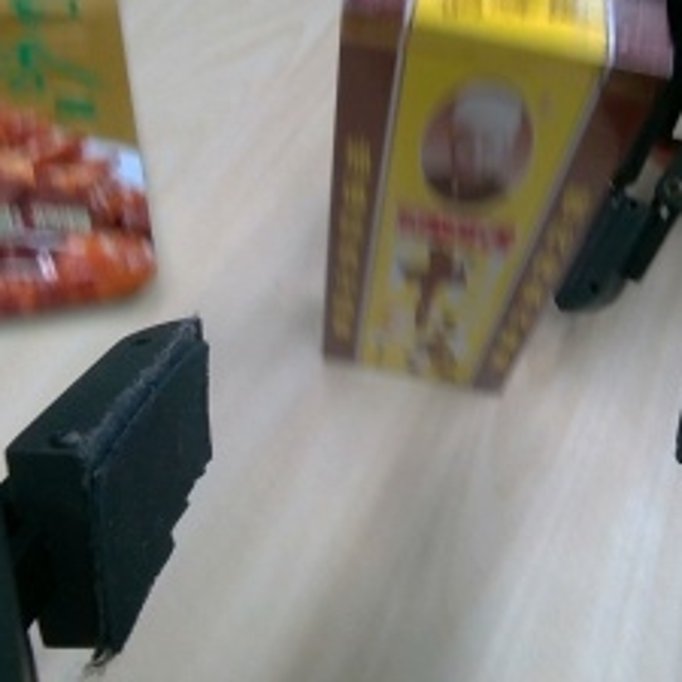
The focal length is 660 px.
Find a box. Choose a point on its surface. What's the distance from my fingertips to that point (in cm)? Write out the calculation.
Where the fingertips would meet: pixel (444, 362), depth ≈ 11.4 cm
Box: pixel (501, 68), depth ≈ 12.5 cm
Forward = object depth - fingertip depth = 12.5 - 11.4 = 1.1 cm
Right of the fingertips ≈ 1.2 cm
Down from the fingertips ≈ -5.5 cm
Straight-line distance = sqrt(forward^2 + right^2 + down^2) = sqrt(1.1^2 + 1.2^2 + (-5.5)^2) = 5.7 cm
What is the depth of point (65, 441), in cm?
6.4
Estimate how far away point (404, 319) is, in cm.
19.1
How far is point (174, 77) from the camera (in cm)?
28.9
